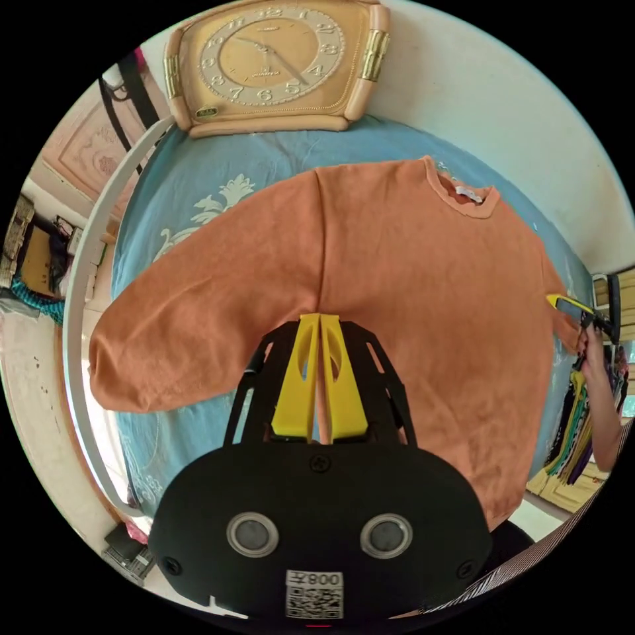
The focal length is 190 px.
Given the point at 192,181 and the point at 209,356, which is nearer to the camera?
the point at 209,356

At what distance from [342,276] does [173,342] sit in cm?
24.1

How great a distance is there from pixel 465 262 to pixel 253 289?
348 millimetres

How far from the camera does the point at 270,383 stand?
0.253ft

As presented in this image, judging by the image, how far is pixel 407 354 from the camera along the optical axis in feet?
0.800

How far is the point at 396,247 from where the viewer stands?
0.836ft

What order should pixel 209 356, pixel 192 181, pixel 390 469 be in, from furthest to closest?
pixel 192 181
pixel 209 356
pixel 390 469

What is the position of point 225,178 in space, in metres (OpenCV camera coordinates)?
(-0.176, -0.272, 0.261)

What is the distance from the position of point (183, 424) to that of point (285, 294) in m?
0.267

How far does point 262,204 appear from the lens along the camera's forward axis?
244 millimetres

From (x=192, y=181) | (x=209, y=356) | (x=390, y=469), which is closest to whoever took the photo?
(x=390, y=469)

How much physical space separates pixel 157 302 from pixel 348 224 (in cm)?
30.9

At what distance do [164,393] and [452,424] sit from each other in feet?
1.434

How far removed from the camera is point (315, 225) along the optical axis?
241 millimetres

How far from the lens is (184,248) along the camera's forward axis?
0.783ft

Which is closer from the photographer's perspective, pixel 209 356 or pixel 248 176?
pixel 209 356

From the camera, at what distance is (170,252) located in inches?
9.37

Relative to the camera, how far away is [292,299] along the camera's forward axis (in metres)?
0.225

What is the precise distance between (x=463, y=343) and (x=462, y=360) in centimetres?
2.8

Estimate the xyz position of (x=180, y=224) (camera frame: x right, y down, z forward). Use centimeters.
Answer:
(-25.0, -17.6, 25.0)

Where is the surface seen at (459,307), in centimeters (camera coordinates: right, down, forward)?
(22.6, -2.4, 25.1)

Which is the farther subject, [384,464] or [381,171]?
[381,171]

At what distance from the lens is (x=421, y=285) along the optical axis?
25.2 centimetres
